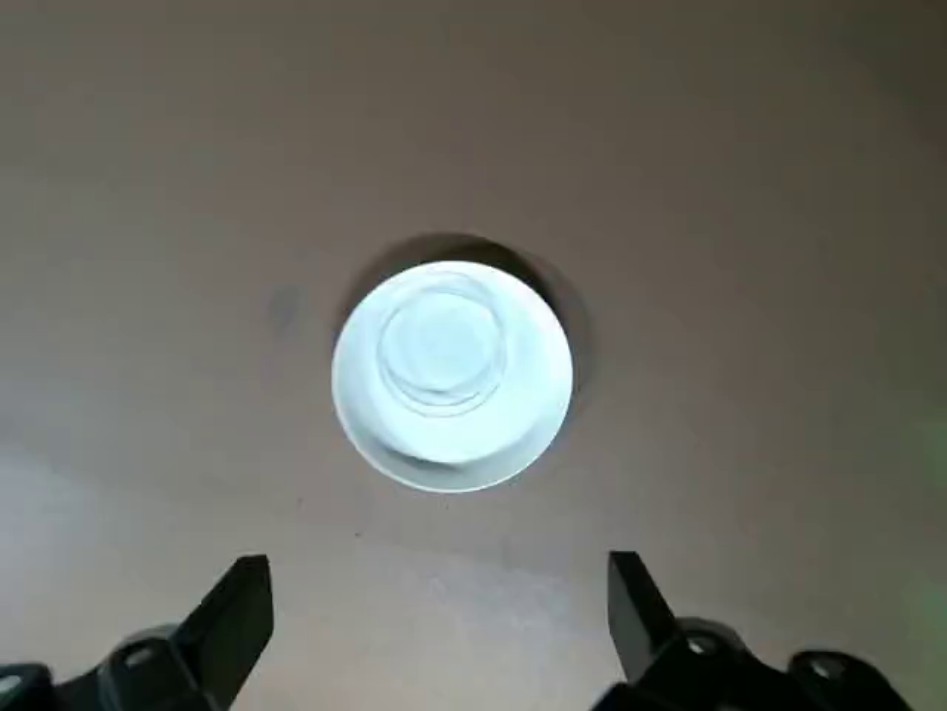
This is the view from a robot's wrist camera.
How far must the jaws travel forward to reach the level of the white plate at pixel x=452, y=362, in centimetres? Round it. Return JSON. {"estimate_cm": 30}
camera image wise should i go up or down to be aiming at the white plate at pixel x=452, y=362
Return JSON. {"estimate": "up"}
